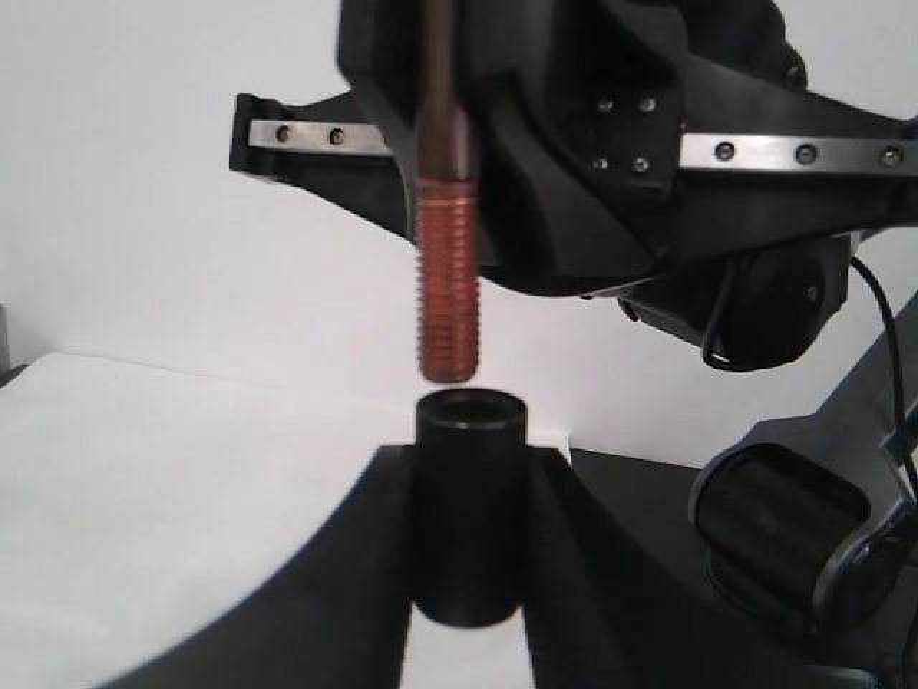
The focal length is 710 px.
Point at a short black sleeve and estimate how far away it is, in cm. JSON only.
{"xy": [469, 510], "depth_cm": 10.3}
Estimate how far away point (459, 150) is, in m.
0.100
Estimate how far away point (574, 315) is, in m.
0.683
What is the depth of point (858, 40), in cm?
53.9
